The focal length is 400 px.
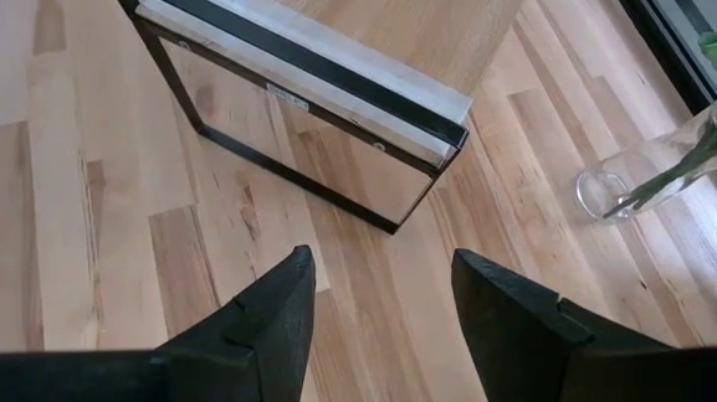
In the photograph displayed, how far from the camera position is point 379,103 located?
7.24 inches

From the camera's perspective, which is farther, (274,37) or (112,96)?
(112,96)

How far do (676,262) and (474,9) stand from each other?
301 millimetres

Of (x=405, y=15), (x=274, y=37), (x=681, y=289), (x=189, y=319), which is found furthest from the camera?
(x=681, y=289)

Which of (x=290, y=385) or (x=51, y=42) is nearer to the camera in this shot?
(x=290, y=385)

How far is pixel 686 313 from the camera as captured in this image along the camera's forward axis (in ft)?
1.149

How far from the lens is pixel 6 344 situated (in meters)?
0.298

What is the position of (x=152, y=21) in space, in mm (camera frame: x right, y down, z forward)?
(-119, -104, 226)

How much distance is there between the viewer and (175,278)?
32.3 centimetres

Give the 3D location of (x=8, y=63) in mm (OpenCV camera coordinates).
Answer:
(-333, -131, 370)

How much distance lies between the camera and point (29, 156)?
344mm

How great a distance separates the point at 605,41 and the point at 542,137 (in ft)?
0.503

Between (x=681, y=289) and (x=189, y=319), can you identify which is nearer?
(x=189, y=319)

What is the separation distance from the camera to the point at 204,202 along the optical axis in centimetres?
34.5

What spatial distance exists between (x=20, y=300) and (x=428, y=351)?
0.323m

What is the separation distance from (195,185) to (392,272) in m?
0.186

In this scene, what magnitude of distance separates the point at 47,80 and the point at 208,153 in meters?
0.173

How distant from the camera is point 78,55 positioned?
38.0 centimetres

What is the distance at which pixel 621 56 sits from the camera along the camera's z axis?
1.429 feet

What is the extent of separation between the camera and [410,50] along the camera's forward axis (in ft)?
0.768

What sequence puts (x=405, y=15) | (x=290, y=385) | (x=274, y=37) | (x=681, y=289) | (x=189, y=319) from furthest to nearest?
(x=681, y=289) → (x=189, y=319) → (x=405, y=15) → (x=274, y=37) → (x=290, y=385)

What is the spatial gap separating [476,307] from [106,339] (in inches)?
12.57

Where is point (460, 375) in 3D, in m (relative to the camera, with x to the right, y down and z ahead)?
(0.080, 0.137, 0.319)
